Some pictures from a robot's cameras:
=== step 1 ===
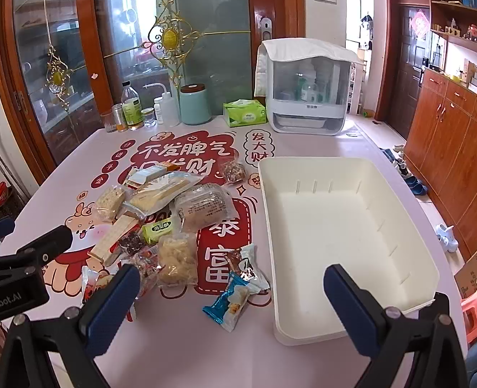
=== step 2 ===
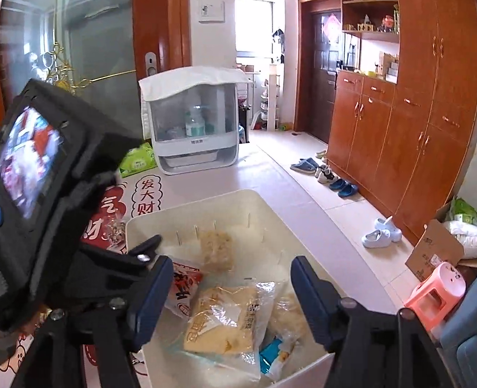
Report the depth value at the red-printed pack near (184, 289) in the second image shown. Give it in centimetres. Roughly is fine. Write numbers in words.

Twenty-eight centimetres.

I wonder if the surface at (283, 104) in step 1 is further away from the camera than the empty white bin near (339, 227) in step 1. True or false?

True.

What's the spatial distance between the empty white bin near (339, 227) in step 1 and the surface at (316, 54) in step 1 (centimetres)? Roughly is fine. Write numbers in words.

Forty-six centimetres.

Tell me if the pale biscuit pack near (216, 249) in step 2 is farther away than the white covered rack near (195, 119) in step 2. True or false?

False.

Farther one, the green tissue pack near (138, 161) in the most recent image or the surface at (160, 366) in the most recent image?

The green tissue pack near (138, 161) in the most recent image.

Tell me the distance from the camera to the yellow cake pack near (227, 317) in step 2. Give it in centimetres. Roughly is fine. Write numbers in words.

Twenty-five centimetres.

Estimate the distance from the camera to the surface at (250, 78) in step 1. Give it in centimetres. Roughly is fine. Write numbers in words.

Seventy-five centimetres.

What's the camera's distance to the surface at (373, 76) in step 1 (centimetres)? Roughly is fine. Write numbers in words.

Two hundred forty-five centimetres.

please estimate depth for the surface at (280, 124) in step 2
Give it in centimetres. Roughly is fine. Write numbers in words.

Three hundred thirty-five centimetres.

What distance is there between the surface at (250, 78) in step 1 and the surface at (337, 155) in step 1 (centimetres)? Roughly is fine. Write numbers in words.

Forty-four centimetres.

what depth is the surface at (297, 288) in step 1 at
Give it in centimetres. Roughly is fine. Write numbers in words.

Thirty centimetres.

